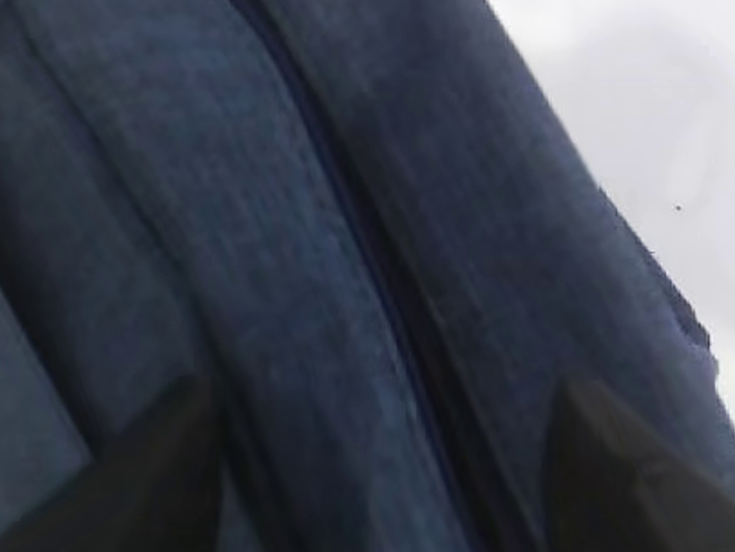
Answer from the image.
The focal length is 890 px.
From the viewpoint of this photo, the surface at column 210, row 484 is 0.11 m away.
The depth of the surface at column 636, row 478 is 0.09 m.
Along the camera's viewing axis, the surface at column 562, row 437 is 0.11 m out.
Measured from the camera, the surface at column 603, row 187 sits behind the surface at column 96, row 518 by 0.33 m.
